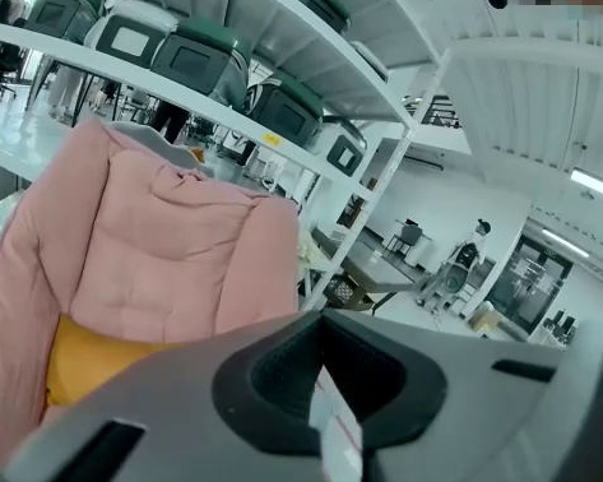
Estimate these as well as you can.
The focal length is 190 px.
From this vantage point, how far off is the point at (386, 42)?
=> approximately 2.1ft
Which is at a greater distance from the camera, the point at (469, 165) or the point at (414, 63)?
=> the point at (469, 165)
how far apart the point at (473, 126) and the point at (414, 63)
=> approximately 6.7ft
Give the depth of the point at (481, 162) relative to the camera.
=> approximately 7.4ft
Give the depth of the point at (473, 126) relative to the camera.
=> approximately 5.6ft
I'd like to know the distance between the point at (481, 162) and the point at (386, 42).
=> approximately 9.9ft
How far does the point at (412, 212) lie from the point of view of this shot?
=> approximately 12.8ft
